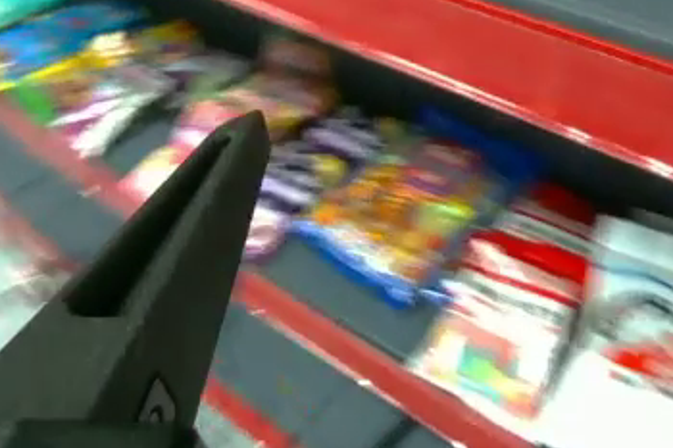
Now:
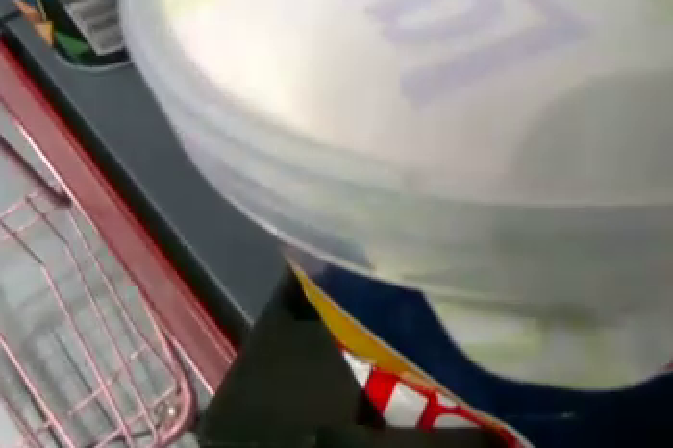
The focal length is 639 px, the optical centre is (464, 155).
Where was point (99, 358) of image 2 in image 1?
out of view
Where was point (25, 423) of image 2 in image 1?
out of view
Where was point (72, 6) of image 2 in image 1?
out of view
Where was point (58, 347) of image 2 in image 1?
out of view
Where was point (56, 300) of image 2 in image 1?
out of view
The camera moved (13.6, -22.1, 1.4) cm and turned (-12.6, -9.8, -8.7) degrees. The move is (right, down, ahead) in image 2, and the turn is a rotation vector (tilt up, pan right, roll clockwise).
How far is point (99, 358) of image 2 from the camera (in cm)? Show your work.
In image 1: out of view, so can't triangulate
Depth by eye ≈ 116.6 cm
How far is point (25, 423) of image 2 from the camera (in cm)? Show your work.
In image 1: out of view, so can't triangulate
Depth by eye ≈ 111.9 cm
